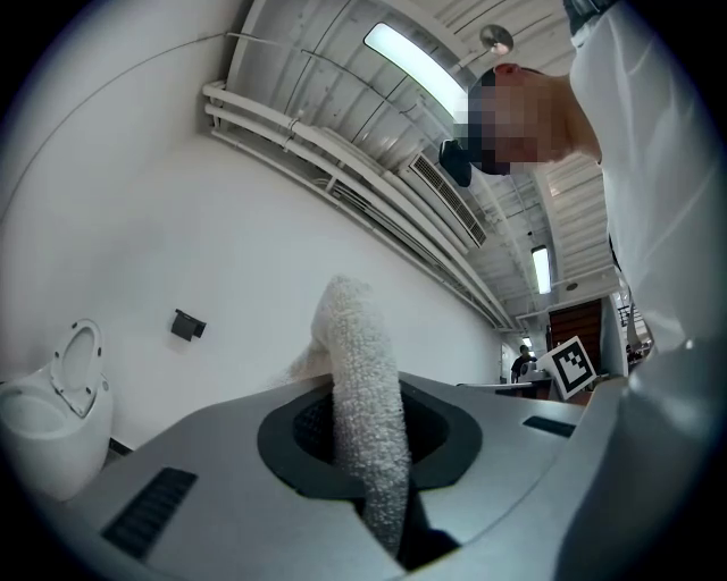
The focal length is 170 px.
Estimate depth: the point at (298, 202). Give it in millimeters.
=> About 1561 millimeters from the camera.
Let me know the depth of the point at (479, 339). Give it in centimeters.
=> Around 310.8 centimeters.
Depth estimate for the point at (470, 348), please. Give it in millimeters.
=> 2766 millimeters, roughly.
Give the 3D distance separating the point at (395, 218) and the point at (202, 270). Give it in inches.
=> 71.8 inches
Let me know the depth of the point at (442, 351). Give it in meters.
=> That's 2.226 meters.
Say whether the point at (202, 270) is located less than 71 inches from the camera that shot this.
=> Yes.
